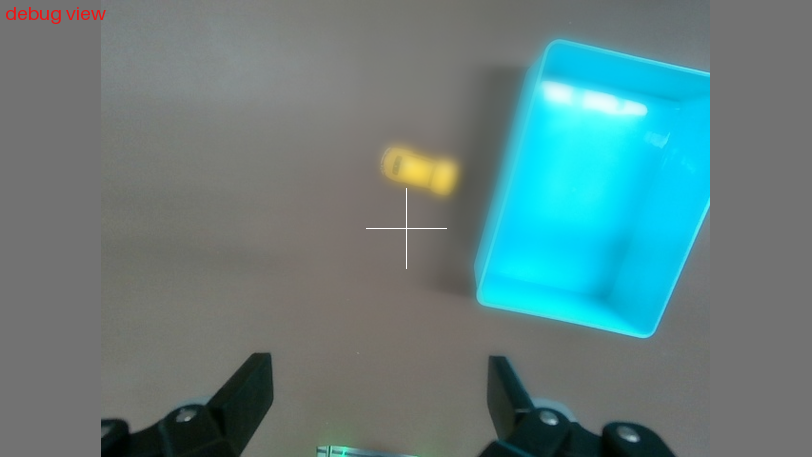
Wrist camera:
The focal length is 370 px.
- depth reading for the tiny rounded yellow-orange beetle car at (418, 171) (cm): 50.0
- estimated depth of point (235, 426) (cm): 11.7
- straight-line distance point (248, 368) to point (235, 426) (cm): 2.0
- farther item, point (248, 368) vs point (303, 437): point (303, 437)
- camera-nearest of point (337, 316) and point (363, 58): point (363, 58)
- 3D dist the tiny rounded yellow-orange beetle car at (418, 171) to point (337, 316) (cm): 27.1
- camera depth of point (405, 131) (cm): 52.0
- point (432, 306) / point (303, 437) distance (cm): 34.7
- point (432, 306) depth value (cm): 58.5
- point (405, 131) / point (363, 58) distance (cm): 11.2
